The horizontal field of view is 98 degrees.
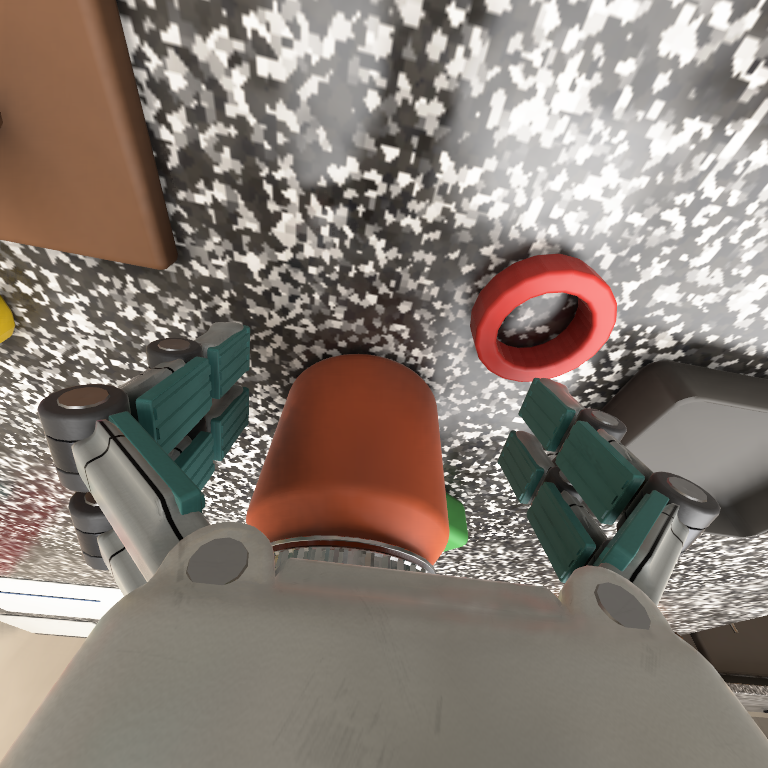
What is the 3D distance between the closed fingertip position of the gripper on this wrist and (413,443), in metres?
0.022

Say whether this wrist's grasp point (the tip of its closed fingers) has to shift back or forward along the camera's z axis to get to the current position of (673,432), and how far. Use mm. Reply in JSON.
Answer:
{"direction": "forward", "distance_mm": 58}

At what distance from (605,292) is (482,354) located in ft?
0.171

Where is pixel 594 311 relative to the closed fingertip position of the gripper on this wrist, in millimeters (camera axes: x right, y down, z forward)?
(84, -37, -14)

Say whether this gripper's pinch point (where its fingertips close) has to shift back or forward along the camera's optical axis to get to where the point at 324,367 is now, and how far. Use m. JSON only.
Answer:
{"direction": "forward", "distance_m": 0.020}

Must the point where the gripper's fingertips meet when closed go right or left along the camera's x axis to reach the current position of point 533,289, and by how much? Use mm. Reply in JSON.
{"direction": "right", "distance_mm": 57}

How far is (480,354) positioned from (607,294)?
53mm

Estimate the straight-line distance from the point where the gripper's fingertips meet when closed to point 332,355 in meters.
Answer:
0.048

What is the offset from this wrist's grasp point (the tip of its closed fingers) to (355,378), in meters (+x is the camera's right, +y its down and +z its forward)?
(-0.015, -0.010, 0.009)

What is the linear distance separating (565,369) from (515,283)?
0.177 feet

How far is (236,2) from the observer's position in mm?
93

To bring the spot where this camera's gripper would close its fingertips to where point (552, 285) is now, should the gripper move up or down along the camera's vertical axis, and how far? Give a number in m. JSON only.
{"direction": "up", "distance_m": 0.045}

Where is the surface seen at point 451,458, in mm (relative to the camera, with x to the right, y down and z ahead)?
(49, 54, 241)

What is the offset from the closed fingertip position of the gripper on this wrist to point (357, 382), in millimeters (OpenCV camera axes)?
(-14, -8, 7)

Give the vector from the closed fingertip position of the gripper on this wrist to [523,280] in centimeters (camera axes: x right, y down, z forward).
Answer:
(5.3, -4.7, -2.1)

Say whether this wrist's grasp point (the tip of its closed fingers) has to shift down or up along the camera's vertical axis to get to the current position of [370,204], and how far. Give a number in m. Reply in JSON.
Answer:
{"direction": "up", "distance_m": 0.076}

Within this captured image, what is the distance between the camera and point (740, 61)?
0.318 feet

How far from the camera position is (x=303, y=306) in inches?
6.27

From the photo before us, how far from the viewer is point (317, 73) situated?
102 mm

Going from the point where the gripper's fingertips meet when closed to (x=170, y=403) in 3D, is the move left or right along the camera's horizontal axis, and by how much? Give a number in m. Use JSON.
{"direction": "left", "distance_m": 0.056}
